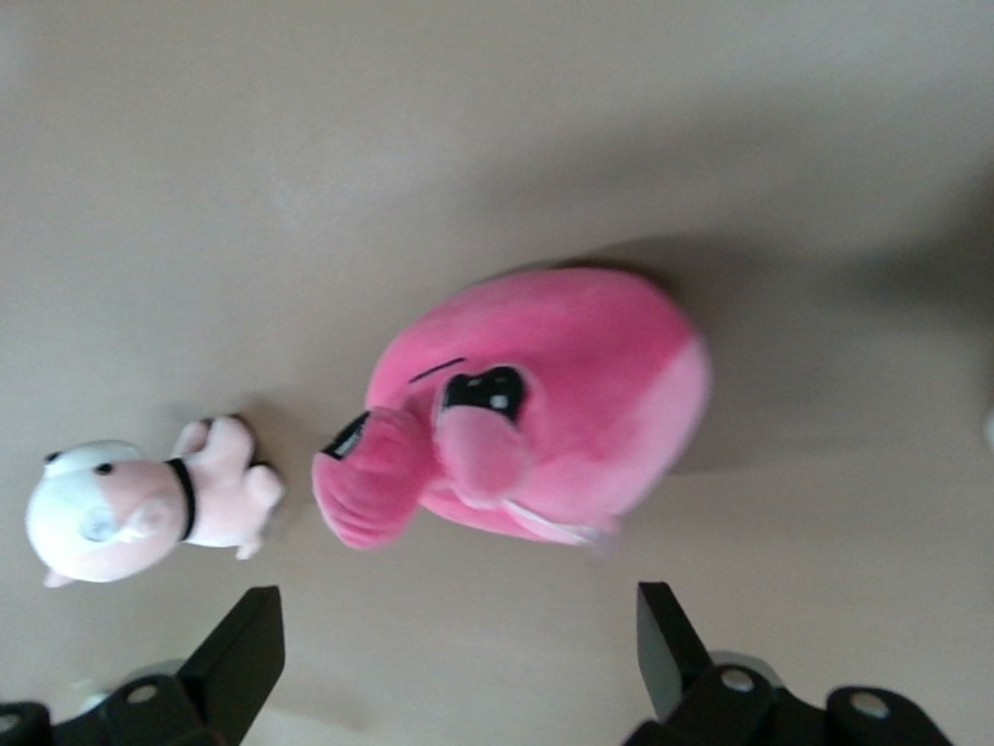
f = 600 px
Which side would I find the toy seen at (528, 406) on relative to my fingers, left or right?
right
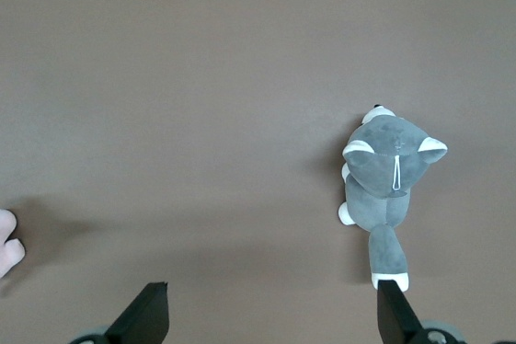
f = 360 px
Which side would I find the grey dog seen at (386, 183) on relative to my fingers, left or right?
right
